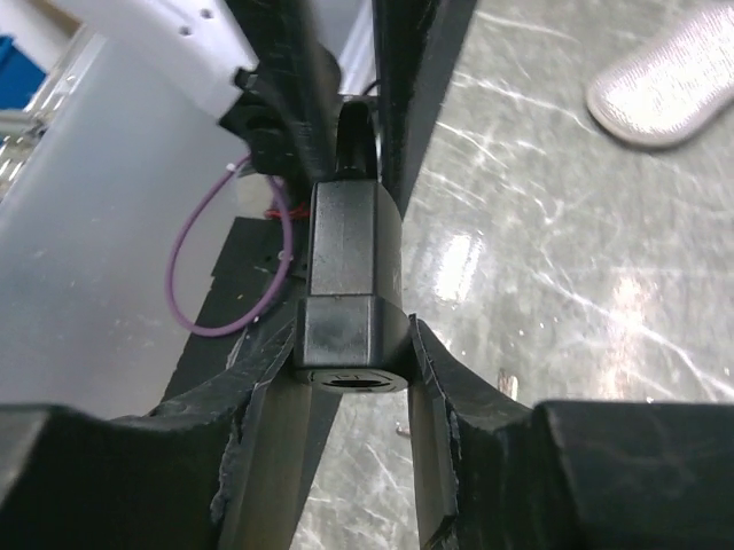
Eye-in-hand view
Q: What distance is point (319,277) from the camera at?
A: 10.5 centimeters
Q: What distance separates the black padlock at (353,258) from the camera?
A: 10.6 centimeters
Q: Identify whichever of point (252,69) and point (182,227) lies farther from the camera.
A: Point (182,227)
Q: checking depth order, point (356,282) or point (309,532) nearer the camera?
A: Point (356,282)
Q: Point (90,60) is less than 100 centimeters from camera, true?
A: Yes
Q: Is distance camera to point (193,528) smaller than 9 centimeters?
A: Yes
